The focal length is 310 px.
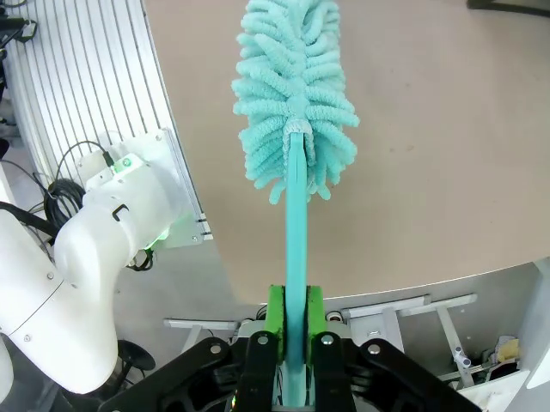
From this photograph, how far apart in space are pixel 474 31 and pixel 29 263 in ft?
1.958

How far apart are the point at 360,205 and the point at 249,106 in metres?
0.291

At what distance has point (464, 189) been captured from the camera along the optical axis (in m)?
0.372

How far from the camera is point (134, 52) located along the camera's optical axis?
0.467 meters

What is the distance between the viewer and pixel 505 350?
1573 mm

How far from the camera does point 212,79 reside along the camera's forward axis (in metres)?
0.353

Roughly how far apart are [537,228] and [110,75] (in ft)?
2.621

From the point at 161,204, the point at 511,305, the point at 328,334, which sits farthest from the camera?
the point at 511,305

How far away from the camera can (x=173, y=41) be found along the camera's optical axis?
1.093 ft

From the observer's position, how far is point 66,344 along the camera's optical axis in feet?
0.914

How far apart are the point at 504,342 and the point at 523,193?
1.971m

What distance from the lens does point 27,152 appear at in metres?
0.583

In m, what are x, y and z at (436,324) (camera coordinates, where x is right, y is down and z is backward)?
(0.916, 0.632, -1.496)

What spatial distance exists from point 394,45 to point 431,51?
0.160 ft

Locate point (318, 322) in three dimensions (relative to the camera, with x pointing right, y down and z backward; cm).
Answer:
(1.8, 4.4, -11.9)

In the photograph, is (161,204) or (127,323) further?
(127,323)

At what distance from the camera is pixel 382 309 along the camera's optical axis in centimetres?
145.7

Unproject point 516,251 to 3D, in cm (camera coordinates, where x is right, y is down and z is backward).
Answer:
(39.8, 6.3, -39.6)

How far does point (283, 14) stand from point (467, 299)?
1.741m

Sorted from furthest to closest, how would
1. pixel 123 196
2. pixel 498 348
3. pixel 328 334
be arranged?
1. pixel 498 348
2. pixel 123 196
3. pixel 328 334

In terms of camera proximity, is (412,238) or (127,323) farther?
(127,323)

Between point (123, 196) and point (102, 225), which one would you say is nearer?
point (102, 225)

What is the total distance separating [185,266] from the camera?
1.581 m
